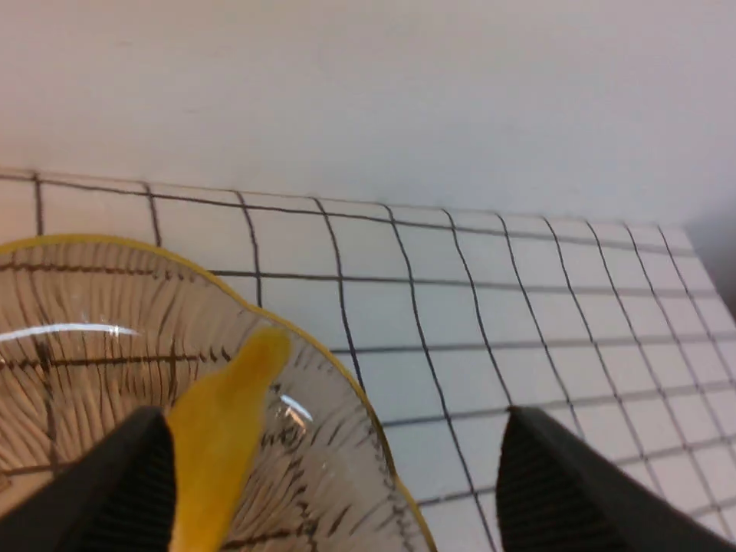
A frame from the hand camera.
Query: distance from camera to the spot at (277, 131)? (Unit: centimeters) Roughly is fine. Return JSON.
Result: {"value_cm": 32}
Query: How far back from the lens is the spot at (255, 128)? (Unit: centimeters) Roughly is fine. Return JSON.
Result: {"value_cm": 32}
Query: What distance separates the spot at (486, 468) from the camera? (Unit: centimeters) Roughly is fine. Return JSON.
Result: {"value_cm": 38}
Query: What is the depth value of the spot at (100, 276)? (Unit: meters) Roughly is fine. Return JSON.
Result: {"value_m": 0.25}
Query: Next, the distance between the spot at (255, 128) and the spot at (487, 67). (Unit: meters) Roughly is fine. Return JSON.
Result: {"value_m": 0.11}
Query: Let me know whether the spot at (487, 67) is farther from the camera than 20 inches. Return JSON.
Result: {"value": false}
